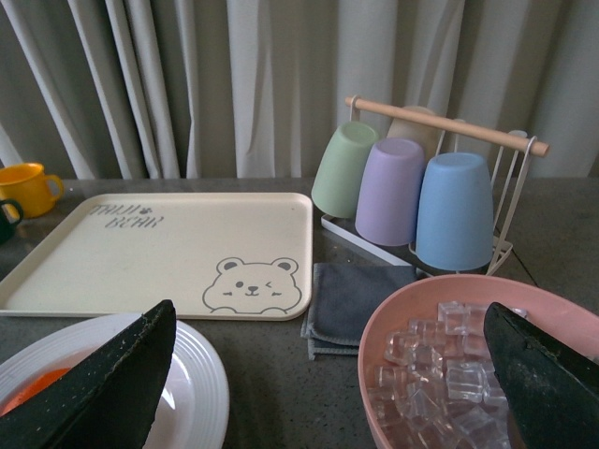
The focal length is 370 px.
Which way along the image's horizontal axis does the cup rack at (525, 147) need to go to meet the plate at (192, 412)? Reply with left or right.
left
Ignoring horizontal offset, is the plate at (192, 412) down or up from the cup rack at (525, 147) in the frame?
down
